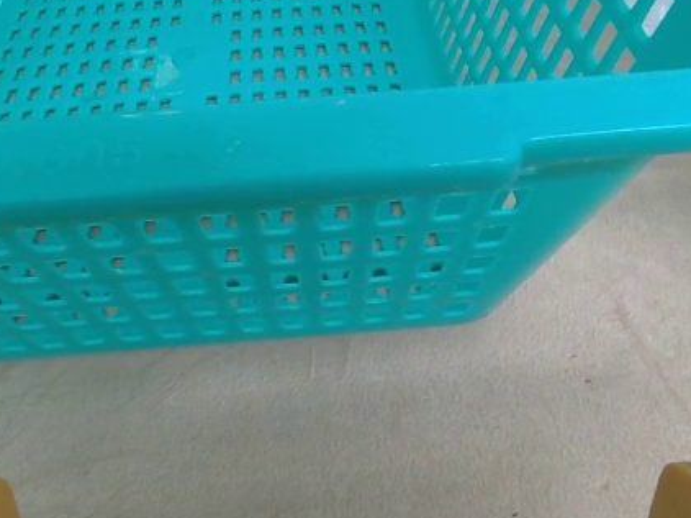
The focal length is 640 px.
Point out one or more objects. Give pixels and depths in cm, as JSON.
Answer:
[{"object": "teal basket", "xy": [298, 146], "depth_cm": 8.4}, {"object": "beige tabletop", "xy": [380, 449], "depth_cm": 16.4}]

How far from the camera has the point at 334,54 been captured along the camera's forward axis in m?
0.264

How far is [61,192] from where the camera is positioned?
0.266ft

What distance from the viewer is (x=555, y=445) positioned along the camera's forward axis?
16.5 cm

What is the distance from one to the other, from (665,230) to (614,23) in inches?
3.43

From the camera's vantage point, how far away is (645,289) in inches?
7.68

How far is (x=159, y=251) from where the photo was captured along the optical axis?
0.122 meters

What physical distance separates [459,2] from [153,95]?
0.401 ft

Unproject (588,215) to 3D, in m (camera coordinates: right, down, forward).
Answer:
(0.048, -0.009, 0.128)

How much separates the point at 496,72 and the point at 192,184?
0.151m

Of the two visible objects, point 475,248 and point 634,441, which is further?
point 634,441

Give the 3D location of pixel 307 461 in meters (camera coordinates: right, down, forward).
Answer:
(-0.010, 0.052, 0.162)

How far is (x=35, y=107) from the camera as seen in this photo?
0.243 metres

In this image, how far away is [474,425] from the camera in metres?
0.168

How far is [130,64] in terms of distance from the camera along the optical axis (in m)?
0.261

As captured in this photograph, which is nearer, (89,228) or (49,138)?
(49,138)

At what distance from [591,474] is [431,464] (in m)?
0.040

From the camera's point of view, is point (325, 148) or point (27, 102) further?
point (27, 102)
